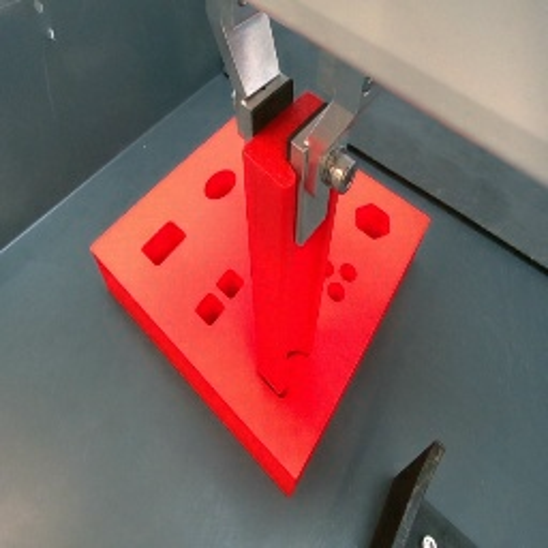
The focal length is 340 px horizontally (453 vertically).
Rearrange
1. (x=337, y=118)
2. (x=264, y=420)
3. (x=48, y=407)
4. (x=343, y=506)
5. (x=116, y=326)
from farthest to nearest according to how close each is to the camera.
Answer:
(x=116, y=326) → (x=48, y=407) → (x=343, y=506) → (x=264, y=420) → (x=337, y=118)

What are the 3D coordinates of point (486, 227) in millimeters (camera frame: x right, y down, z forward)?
(250, -39, 378)

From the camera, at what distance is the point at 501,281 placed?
35.3 centimetres

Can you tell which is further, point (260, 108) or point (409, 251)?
point (409, 251)

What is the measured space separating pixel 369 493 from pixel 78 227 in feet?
1.156

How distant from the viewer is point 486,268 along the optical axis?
14.15 inches

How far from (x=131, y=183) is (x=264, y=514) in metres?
0.314

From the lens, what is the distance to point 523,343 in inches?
12.57

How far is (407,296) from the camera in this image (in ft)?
1.118

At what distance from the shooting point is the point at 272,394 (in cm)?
23.8

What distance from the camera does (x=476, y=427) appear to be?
0.281 m

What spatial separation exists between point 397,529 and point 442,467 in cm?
9.3

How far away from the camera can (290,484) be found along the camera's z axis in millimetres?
230

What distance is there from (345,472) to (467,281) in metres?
0.207

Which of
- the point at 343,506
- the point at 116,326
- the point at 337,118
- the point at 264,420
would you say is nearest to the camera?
the point at 337,118

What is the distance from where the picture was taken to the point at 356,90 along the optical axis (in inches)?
4.00

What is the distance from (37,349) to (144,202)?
13.9cm

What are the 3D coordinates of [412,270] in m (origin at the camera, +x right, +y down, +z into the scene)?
(0.154, -0.002, 0.356)

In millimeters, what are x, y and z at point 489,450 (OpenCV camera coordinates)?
(182, 109, 273)

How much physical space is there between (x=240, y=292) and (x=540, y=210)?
319 millimetres

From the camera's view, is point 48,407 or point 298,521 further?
point 48,407

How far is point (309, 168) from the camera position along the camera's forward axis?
0.406ft

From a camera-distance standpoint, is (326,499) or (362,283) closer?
(326,499)
